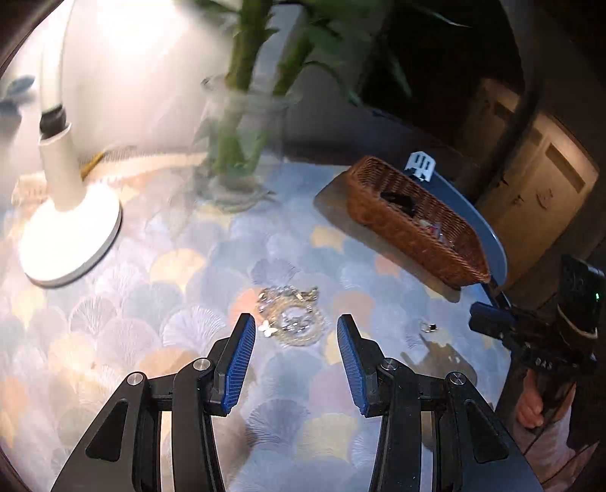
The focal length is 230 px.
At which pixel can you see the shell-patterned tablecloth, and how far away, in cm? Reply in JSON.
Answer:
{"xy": [182, 288], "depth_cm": 20.3}

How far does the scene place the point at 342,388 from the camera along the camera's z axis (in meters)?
0.188

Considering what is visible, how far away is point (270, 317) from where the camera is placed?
21.5 cm

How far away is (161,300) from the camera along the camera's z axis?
187mm

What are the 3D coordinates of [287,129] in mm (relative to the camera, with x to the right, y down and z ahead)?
(-21, -246, 396)

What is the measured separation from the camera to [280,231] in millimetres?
294

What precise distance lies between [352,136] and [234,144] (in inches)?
13.77

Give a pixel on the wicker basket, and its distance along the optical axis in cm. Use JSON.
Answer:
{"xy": [413, 223], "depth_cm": 29.2}

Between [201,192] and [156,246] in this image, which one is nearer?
[156,246]

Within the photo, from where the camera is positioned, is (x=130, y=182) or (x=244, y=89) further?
(x=130, y=182)

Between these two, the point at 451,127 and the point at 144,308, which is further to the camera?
the point at 451,127

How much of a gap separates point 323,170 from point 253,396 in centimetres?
39.7

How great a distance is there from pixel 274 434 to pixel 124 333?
151 mm

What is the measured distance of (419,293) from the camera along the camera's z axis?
303 mm

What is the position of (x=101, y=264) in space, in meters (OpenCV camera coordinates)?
(-0.205, 0.006, 0.180)

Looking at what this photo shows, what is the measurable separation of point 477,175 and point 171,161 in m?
1.621

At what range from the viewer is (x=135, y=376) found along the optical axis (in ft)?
0.223

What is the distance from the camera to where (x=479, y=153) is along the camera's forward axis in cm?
65.4

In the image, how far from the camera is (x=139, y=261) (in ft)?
0.661
